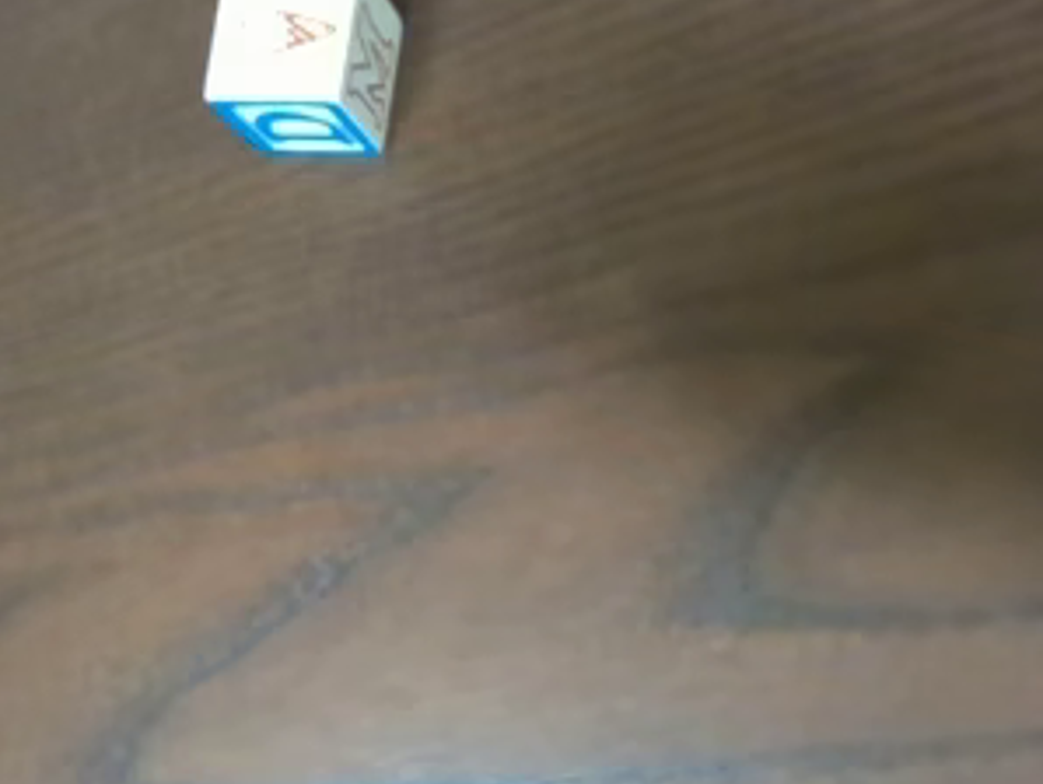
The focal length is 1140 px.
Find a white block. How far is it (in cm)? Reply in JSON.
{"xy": [299, 82], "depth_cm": 22.3}
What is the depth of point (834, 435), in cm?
21.2
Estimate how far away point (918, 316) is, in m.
0.210
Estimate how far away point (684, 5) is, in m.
0.229
